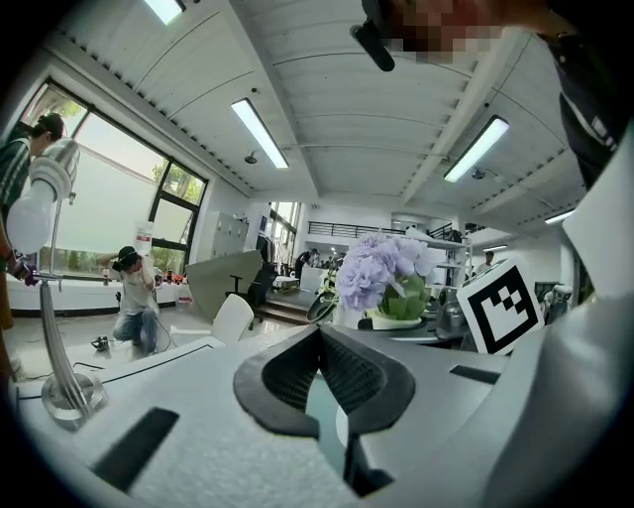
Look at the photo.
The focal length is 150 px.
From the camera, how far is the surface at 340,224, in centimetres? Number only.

564.4

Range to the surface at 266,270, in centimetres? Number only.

272.5

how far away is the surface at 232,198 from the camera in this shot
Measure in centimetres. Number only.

310.0

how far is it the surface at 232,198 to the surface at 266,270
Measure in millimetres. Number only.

1924

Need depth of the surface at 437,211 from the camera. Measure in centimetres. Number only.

280.0

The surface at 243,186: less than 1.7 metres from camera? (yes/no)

No.

